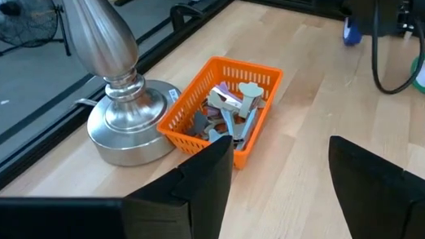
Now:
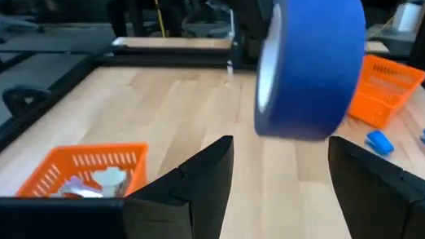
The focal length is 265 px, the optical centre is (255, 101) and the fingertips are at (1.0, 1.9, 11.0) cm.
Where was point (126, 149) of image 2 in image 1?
[265, 71]
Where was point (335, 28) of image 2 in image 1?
out of view
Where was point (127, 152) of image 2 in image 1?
[264, 74]
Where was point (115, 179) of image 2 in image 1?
[255, 92]
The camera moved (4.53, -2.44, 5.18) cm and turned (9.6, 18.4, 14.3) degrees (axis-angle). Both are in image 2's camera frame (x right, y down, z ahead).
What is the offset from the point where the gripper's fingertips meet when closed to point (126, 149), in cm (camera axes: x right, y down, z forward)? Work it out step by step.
In image 1: (265, 71)
Lens distortion: small
With the camera's turn undone = (265, 71) rotated by (-9.6, -18.4, -14.3) degrees = (176, 125)
Disparity in x = 176 − 126 = 50 px
Pixels from centre = 176 − 255 = -79 px
Depth = (focal length × move right − pixels from centre × move ahead) ÷ disparity = (265 × 4.53 − (-79) × 5.18) ÷ 50 = (1200.45 − (-409.22)) ÷ 50 = 1609.67 ÷ 50 = 32.2 cm
Right of the camera = (x − centre x) × depth ÷ focal length = (126 − 255) × 32.2 ÷ 265 = -15.7 cm
Down from the camera = (y − centre y) × depth ÷ focal length = (149 − 101) × 32.2 ÷ 265 = 5.8 cm
Offset = (right, down, depth) − fingertips = (-15.7, 5.8, 32.2) − (1.0, 1.9, 11.0) = (-16.7, 3.9, 21.2) cm
Between the fingers? no
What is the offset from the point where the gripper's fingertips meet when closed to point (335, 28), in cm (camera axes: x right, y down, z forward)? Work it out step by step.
In image 1: out of view, so can't triangulate
Depth by eye ≈ 9.4 cm
Right of the camera = (x − centre x) × depth ÷ focal length = (335 − 255) × 9.4 ÷ 265 = 2.8 cm
Down from the camera = (y − centre y) × depth ÷ focal length = (28 − 101) × 9.4 ÷ 265 = -2.6 cm
Offset = (right, down, depth) − fingertips = (2.8, -2.6, 9.4) − (1.0, 1.9, 11.0) = (1.8, -4.5, -1.6) cm
Between the fingers? no
